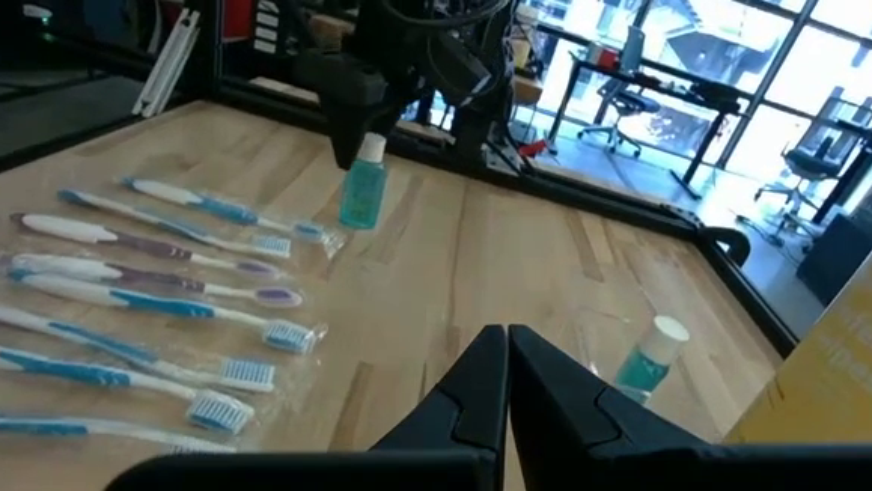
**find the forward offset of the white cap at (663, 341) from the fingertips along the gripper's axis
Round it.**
Around 15 cm.

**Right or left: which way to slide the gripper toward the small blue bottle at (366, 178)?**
Left.

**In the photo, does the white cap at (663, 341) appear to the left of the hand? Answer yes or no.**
No.

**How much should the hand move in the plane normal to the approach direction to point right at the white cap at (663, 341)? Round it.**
Right by 10 cm, then down by 8 cm.

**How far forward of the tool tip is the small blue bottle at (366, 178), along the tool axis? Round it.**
Around 36 cm.

